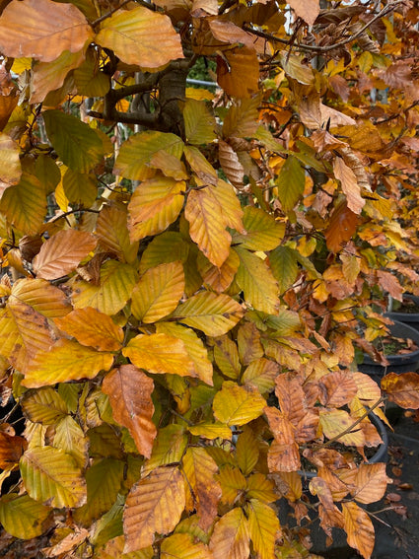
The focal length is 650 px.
Please report the distance between the lens and the green leaf at x=141, y=37. Use millimeters. Return JSON.
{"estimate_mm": 525}

Please report the distance between the lens and point x=90, y=87. Use millimeters. Return JSON.
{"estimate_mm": 675}

Please report the distance between the lens and the orange leaf at x=132, y=403. Use millimeters. Return JSON.
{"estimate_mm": 549}

Please report the distance between the lens and point x=267, y=369. Use millimeters. Return JSON.
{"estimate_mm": 774}

Please report the distance between the lens and point x=101, y=446. Use millimeters. Return JSON.
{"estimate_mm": 705}

